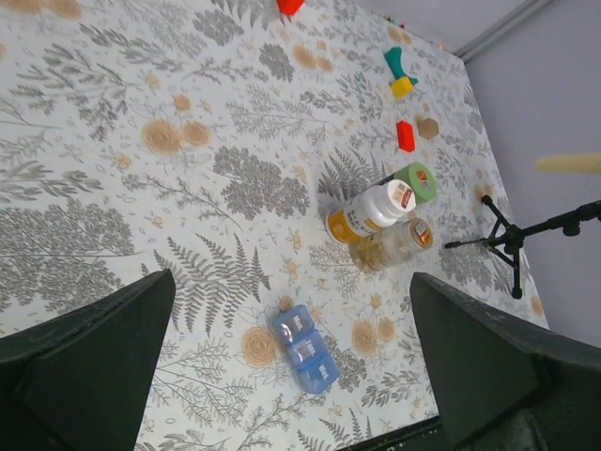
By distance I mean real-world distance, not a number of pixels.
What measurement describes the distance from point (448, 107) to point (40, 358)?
2.878 feet

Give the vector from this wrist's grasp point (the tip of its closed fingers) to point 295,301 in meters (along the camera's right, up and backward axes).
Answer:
(-0.002, -0.064, -0.300)

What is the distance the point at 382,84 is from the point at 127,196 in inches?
19.86

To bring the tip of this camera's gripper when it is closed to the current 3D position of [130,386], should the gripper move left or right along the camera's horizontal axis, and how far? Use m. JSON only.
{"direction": "left", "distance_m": 0.043}

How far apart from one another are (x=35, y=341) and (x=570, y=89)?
97.5 centimetres

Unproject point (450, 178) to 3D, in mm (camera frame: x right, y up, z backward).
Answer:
(272, 86, -737)

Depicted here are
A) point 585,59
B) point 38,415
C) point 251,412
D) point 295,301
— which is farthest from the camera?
point 585,59

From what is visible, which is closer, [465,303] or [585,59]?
[465,303]

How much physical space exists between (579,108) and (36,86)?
35.26 inches

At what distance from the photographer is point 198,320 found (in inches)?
14.85

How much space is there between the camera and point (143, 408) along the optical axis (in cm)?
12.0

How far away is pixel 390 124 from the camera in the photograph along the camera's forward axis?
2.235ft

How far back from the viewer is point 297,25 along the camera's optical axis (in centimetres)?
62.5

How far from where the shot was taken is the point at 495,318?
3.82 inches

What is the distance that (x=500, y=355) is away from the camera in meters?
0.086

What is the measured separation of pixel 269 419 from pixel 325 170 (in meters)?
0.315

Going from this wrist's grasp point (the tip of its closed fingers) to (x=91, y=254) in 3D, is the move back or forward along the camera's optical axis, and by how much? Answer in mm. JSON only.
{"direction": "forward", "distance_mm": 193}

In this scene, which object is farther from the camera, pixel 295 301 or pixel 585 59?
pixel 585 59

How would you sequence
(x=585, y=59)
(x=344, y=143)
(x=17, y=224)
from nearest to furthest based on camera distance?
(x=17, y=224) → (x=344, y=143) → (x=585, y=59)

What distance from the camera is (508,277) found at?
2.426ft

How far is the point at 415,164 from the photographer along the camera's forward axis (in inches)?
19.16

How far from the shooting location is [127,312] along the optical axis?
107mm

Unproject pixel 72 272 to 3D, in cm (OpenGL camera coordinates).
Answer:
(-18.8, -3.9, -32.9)

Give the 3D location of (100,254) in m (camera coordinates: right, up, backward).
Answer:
(-0.173, -0.025, -0.347)

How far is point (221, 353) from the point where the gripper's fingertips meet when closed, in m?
0.262

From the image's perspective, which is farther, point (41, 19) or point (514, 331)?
point (41, 19)

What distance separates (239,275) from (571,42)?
82.4cm
